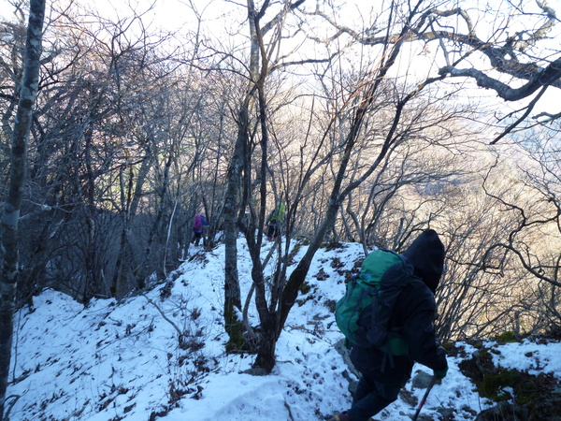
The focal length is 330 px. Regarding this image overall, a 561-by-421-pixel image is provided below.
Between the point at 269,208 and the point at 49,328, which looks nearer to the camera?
the point at 49,328

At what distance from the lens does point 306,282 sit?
7.87 metres

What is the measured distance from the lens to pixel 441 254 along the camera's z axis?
2375 millimetres

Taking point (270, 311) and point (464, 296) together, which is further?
point (464, 296)

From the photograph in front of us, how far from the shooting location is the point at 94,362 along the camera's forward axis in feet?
18.6

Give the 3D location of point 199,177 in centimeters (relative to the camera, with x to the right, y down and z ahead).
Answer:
(-292, -120, 1194)

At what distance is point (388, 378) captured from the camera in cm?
236

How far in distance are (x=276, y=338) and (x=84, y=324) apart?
6.16 m

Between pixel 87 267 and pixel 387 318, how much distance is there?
351 inches

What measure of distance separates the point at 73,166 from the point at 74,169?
0.31 feet

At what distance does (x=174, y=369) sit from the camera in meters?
4.24

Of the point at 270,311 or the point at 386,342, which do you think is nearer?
the point at 386,342

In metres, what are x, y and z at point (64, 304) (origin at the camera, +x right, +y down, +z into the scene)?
(-5.83, 2.54, 8.95)

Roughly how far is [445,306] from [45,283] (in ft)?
35.8

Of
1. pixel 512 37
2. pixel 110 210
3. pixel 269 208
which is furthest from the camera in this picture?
pixel 269 208

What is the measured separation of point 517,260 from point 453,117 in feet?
29.8

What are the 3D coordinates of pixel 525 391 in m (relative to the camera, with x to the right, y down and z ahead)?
(2.35, 1.73, 3.17)

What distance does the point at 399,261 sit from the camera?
7.39 ft

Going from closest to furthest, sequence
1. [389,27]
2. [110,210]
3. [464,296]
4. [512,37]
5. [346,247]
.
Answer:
[389,27] → [512,37] → [464,296] → [346,247] → [110,210]

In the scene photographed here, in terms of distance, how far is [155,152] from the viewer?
8.51 m

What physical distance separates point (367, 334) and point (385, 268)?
0.46m

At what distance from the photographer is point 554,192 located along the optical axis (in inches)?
255

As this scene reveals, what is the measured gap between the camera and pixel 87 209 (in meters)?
8.63
